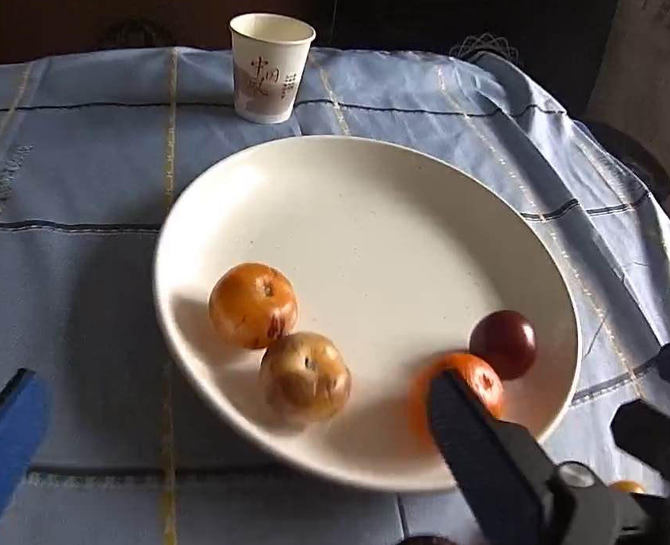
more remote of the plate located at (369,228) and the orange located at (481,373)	the plate
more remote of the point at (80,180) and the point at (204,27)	the point at (204,27)
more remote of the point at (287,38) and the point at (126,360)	the point at (287,38)
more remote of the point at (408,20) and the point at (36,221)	the point at (408,20)
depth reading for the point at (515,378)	25.8 centimeters
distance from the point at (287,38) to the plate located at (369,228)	19.6 centimeters
